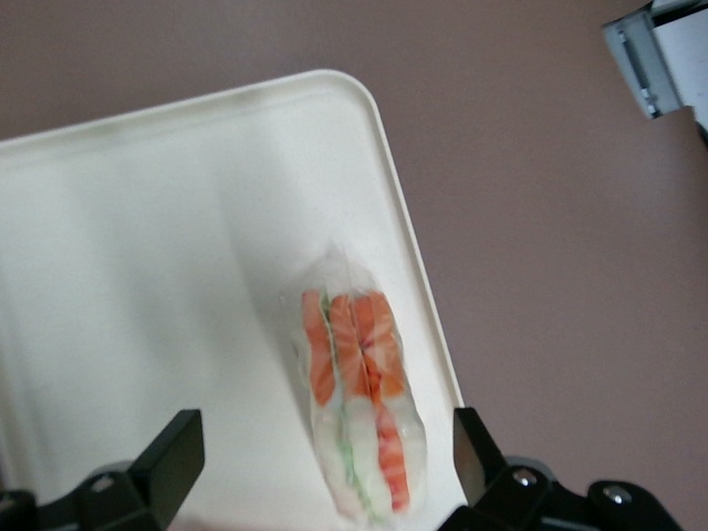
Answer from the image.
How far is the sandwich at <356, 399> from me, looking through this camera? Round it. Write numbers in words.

Eight inches.

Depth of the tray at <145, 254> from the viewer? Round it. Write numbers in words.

Ten inches.

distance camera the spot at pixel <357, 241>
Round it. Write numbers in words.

Eleven inches.

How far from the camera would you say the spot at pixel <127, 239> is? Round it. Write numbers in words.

Ten inches.

